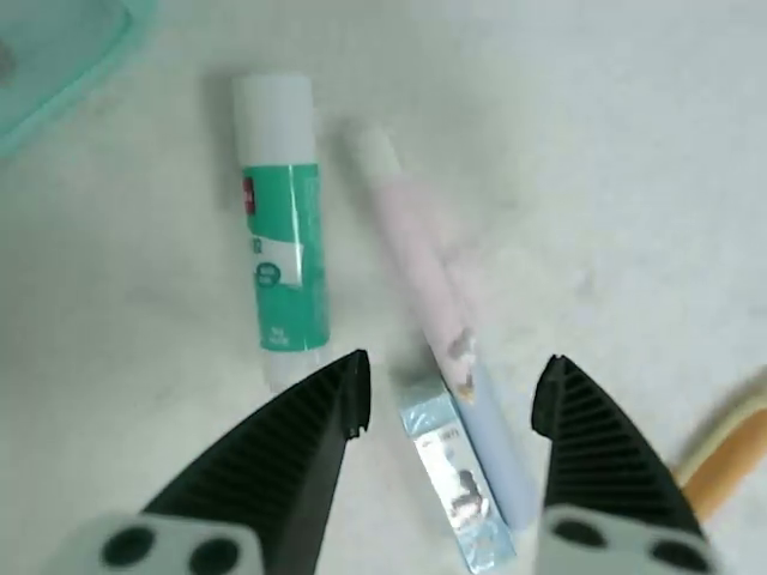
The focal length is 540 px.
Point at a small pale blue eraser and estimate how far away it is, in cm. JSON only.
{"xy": [458, 484], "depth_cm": 17.2}
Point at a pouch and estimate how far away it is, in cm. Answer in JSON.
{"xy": [54, 54], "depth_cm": 14.5}
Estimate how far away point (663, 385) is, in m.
0.187
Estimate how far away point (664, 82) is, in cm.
16.2
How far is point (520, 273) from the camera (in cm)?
17.2
